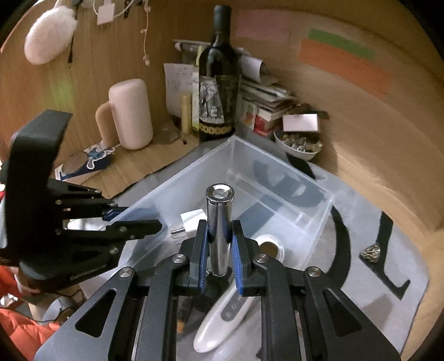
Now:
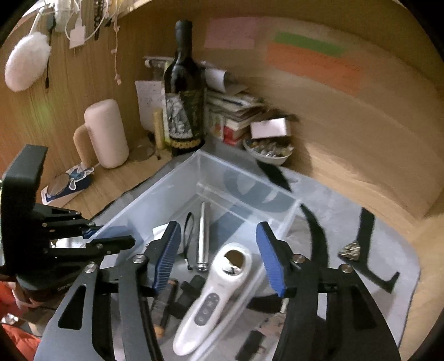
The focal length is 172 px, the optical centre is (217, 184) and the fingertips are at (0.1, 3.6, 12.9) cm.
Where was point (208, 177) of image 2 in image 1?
[240, 164]
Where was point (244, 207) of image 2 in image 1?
[274, 198]
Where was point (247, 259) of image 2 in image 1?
[280, 253]
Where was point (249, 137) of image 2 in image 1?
[280, 129]
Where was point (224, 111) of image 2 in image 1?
[258, 100]
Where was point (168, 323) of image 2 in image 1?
[190, 316]
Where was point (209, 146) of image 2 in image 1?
[239, 135]
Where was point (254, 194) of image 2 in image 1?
[284, 187]
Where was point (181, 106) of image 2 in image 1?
[216, 90]
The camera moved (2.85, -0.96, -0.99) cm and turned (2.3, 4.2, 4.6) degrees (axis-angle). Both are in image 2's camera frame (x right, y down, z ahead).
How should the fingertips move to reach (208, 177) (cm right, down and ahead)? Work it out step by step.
Match in image 1: (240, 164)
Lens distortion: small
Corrected for the turn = (240, 164) rotated by (-2.3, -4.2, -4.6) degrees = (226, 170)
Shift in x = 226 - 208 = 18 px
Pixels from centre = 226 - 217 = 9 px
Depth = (focal length · move right - pixels from centre · move ahead) / shift = (172 · 2.85 - 9 · (-0.99)) / 18 = (490.2 - (-8.91)) / 18 = 499.11 / 18 = 27.7 cm
Right of the camera = (x - centre x) · depth / focal length = (208 - 217) · 27.7 / 172 = -1.4 cm
Down from the camera = (y - centre y) · depth / focal length = (177 - 184) · 27.7 / 172 = -1.1 cm
Offset = (right, down, depth) - fingertips = (-1.4, -1.1, 27.7) - (0.1, 3.6, 12.9) = (-1.5, -4.7, 14.8) cm
Between the fingers? no
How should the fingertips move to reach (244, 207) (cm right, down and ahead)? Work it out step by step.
Match in image 1: (274, 198)
Lens distortion: too large to triangulate
Depth by eye ≈ 26.3 cm
Right of the camera = (x - centre x) · depth / focal length = (244 - 217) · 26.3 / 172 = 4.1 cm
Down from the camera = (y - centre y) · depth / focal length = (207 - 184) · 26.3 / 172 = 3.5 cm
Offset = (right, down, depth) - fingertips = (4.1, 3.5, 26.3) - (0.1, 3.6, 12.9) = (4.0, -0.1, 13.4) cm
Between the fingers? no
